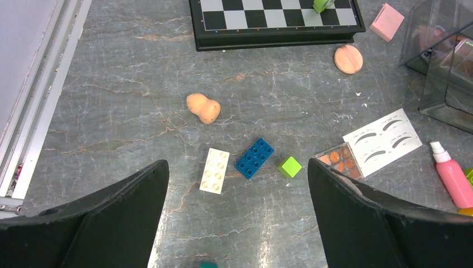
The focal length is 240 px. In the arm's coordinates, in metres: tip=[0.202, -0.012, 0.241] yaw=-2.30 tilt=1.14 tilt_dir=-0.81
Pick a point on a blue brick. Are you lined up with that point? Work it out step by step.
Blue brick: pixel (251, 161)
Where the gripper would land if lowered straight down: (213, 183)
Error right in the image ≈ 0.061 m
Error up in the image ≈ 0.034 m
Image right, in the arm's axes = (cos(yaw), sin(yaw)) = (cos(-2.30), sin(-2.30)) = (-0.666, -0.746)
Image up, in the arm's axes = (-sin(yaw), cos(yaw)) = (0.746, -0.666)
Move = error right * image right + error up * image up = 0.061 * (-0.666, -0.746) + 0.034 * (0.746, -0.666) = (-0.015, -0.068) m
Goal = tip + move = (0.202, -0.012) + (-0.015, -0.068) = (0.187, -0.080) m
Length of the move = sqrt((-0.015)^2 + (-0.068)^2) = 0.070 m
Lined up (within 0.02 m)? 0.070 >= 0.02, so no
